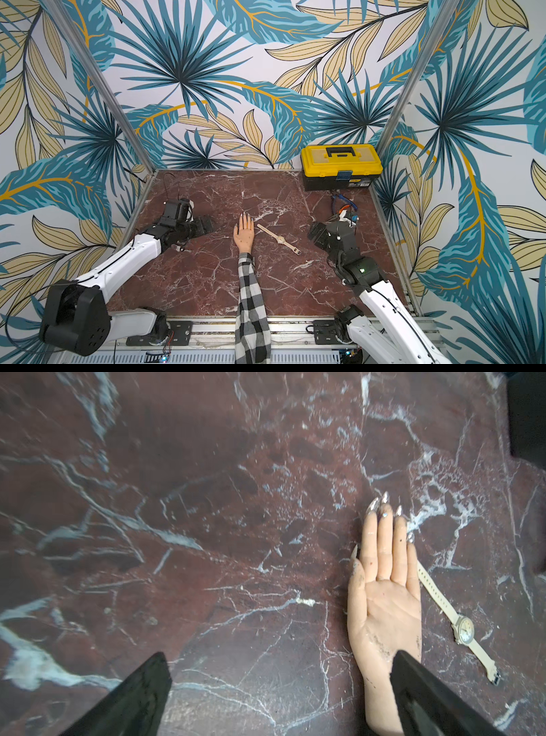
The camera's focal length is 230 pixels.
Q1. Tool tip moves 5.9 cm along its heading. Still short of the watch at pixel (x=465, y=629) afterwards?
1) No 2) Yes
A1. 2

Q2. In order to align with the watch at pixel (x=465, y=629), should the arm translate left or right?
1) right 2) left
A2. 1

